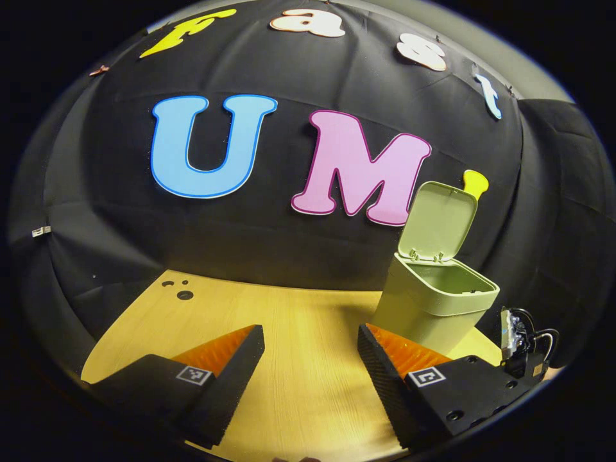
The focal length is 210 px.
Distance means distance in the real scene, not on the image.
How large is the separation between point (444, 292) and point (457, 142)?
50.4 centimetres

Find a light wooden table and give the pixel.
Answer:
(295,333)

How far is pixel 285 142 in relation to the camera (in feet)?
1.400

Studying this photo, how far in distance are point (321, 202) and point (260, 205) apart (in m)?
0.153

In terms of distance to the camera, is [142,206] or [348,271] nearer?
[142,206]

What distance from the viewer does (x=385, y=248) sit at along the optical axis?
0.596m

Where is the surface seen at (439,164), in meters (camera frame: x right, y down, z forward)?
(0.376, -0.219, 0.472)

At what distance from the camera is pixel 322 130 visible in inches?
16.65

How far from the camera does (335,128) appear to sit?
0.423 metres

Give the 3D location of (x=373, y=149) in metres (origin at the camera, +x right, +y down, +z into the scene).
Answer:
(0.162, -0.230, 0.455)

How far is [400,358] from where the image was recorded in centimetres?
8.5

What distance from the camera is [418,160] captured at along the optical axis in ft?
1.558

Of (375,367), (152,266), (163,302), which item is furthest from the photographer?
(152,266)

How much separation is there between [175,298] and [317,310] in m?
0.436

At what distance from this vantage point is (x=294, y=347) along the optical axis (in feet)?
1.350

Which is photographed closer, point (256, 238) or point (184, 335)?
point (184, 335)

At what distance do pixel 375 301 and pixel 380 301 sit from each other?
0.793 ft

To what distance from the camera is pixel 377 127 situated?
0.428 metres
